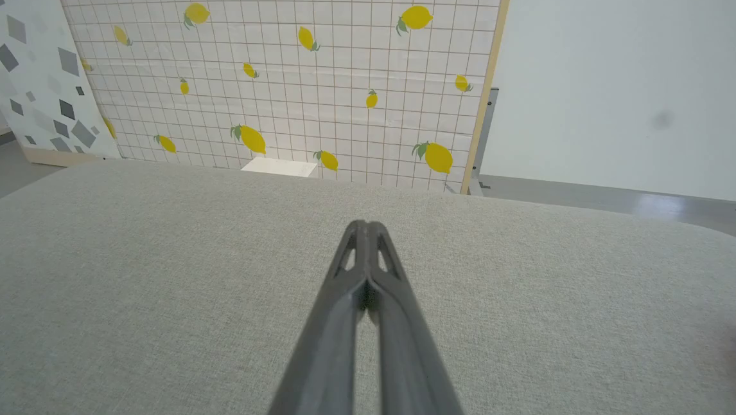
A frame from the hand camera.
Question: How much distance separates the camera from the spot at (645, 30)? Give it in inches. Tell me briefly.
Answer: Along the camera's viewing axis, the spot at (645, 30) is 31.9 in out.

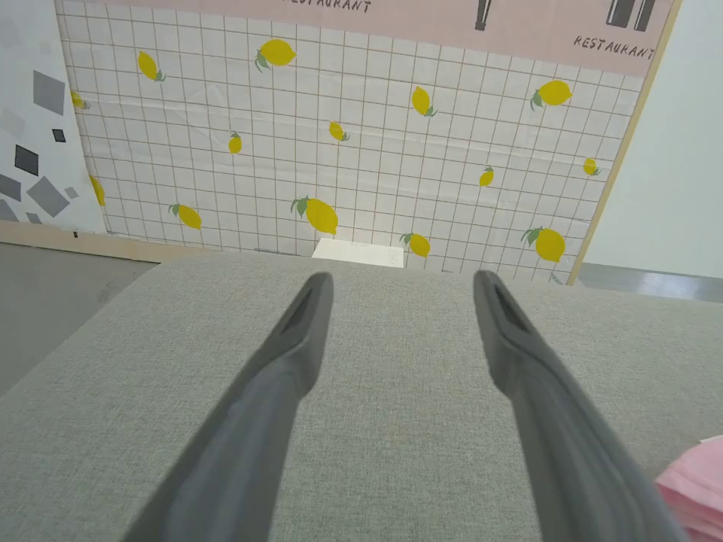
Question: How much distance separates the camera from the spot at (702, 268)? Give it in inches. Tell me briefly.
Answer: Along the camera's viewing axis, the spot at (702, 268) is 42.7 in out.

